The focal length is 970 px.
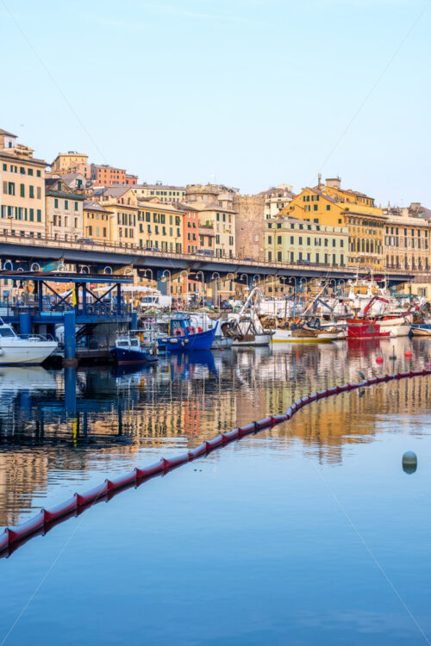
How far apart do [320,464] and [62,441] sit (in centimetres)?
1104

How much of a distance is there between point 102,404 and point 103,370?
2243 centimetres

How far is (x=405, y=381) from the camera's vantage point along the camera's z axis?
68.7 m

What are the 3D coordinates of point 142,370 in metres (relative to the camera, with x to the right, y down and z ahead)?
(-5.72, 3.76, 76.31)

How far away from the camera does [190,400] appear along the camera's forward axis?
181ft

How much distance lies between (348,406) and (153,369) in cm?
2850

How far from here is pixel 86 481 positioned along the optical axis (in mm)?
30891

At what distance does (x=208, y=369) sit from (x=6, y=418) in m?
32.6

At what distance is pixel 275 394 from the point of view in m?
57.9

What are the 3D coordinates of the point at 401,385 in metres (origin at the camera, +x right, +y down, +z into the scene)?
(12.50, 4.21, 65.38)

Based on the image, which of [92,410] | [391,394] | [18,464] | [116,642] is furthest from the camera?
[391,394]

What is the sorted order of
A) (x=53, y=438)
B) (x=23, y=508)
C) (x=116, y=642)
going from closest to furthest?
(x=116, y=642) → (x=23, y=508) → (x=53, y=438)

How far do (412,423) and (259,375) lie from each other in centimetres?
2787

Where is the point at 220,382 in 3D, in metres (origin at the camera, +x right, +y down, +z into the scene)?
(0.32, 4.04, 66.44)

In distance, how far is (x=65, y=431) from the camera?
42281mm

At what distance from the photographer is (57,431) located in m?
42.0

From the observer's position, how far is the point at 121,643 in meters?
17.8

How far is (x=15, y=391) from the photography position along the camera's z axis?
5803 centimetres

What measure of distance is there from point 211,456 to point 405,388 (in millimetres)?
29135

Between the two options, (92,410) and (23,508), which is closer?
(23,508)

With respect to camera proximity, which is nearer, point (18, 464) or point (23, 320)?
point (18, 464)

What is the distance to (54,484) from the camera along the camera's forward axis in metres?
30.3

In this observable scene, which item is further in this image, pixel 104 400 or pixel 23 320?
pixel 23 320
